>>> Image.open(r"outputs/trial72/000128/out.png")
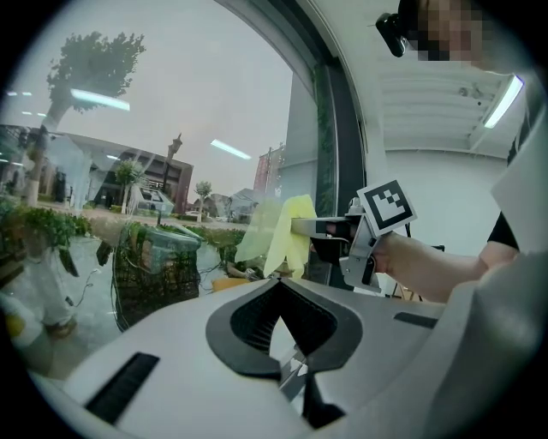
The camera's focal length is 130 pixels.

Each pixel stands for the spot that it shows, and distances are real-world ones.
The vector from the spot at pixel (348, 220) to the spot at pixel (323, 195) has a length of 46.7 cm.
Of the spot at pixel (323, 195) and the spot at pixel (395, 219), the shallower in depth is the spot at pixel (395, 219).
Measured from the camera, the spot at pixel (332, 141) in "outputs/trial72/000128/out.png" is 59.2 cm away.
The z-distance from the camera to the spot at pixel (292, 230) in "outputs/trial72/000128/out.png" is 21.9 cm.
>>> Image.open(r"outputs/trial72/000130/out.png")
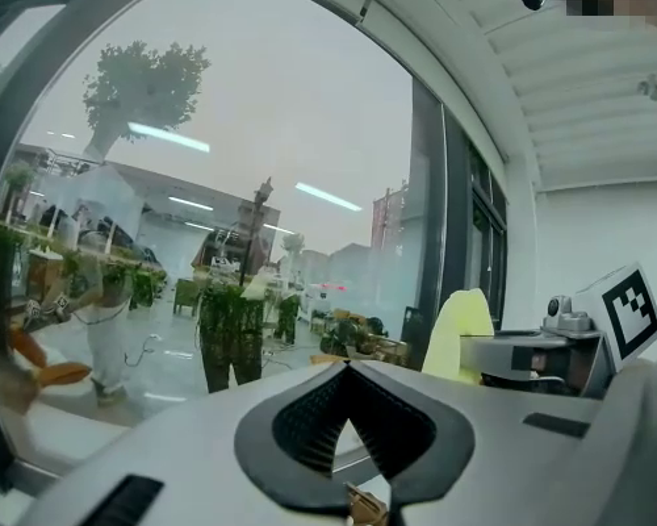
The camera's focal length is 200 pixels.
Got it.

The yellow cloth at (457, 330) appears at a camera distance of 13.9 cm.
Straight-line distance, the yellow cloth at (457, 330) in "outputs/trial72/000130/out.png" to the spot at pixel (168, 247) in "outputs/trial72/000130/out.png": 67.8 cm.
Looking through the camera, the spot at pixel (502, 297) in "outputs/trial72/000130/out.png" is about 121.1 cm away.
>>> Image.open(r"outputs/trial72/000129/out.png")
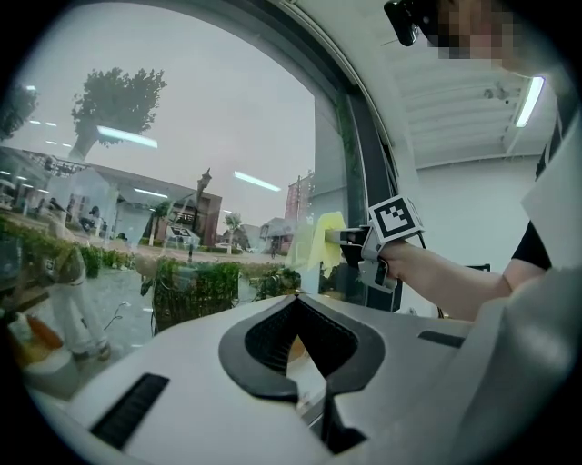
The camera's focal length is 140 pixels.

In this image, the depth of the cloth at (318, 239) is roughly 30.0 cm.
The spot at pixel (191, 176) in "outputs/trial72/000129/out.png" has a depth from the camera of 32.0 cm.
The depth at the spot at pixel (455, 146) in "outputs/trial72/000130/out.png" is 90.6 cm.
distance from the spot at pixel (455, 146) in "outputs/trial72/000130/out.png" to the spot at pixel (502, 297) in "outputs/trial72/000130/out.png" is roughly 117.6 cm
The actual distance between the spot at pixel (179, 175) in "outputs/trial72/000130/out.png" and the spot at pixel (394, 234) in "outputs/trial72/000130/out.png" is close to 91.6 cm.
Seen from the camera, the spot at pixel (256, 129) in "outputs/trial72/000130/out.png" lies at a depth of 63.0 cm.
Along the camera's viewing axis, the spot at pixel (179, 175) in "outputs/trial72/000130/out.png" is 50.4 cm out.
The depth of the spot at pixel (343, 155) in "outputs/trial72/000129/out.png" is 78.8 cm.
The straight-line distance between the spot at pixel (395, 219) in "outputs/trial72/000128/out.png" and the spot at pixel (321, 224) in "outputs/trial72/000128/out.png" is 10.0 cm.
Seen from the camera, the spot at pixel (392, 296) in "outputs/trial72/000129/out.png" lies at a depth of 52.8 cm.
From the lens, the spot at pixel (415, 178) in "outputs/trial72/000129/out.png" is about 115.4 cm away.
